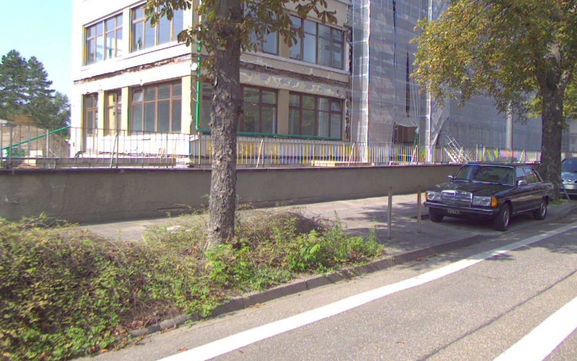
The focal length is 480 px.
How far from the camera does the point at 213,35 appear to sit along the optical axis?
5.86 m

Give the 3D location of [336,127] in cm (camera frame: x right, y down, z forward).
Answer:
(298, -329, 3062)

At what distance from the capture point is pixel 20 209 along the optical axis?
25.8 ft

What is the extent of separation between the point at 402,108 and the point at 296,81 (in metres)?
8.63

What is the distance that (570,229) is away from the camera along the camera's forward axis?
10791mm

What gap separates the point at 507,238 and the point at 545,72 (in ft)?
30.4

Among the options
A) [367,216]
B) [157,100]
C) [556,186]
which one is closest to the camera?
[367,216]

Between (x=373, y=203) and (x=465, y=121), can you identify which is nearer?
(x=373, y=203)

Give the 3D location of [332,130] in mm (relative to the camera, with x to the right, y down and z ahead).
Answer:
(2792, -3129, 30800)

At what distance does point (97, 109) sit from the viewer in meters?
27.4

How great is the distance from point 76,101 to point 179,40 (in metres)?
26.5

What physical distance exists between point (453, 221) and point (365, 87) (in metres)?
20.6

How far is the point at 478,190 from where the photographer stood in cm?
1060

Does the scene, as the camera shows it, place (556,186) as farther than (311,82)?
No

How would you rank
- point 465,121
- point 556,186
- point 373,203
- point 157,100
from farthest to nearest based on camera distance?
1. point 465,121
2. point 157,100
3. point 556,186
4. point 373,203

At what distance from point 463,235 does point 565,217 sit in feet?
19.4

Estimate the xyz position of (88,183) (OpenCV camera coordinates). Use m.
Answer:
(-3.72, 0.05, 8.68)

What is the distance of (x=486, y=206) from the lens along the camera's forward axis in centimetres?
1076

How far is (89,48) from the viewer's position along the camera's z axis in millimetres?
30038

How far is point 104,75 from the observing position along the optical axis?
26940 mm

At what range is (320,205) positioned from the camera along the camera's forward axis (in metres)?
12.6

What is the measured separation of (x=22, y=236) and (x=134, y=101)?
1883 cm

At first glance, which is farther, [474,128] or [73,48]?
[474,128]
